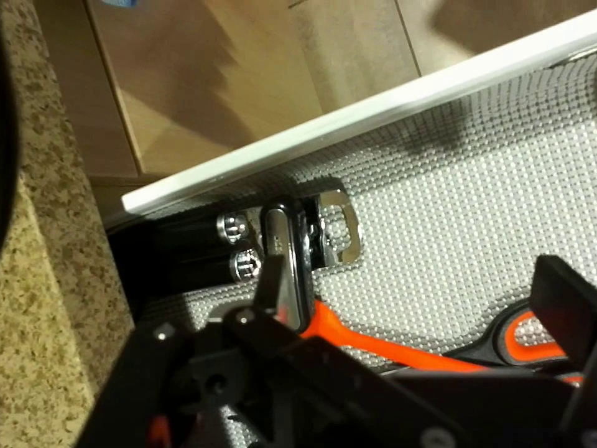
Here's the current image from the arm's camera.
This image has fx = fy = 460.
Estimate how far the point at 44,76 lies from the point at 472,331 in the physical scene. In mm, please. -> 286 mm
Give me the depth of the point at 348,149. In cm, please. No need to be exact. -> 28 cm
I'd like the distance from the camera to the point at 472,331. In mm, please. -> 286 mm
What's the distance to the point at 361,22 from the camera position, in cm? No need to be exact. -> 102 cm
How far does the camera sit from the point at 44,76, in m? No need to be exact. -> 0.25 m
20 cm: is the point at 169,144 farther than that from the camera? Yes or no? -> yes
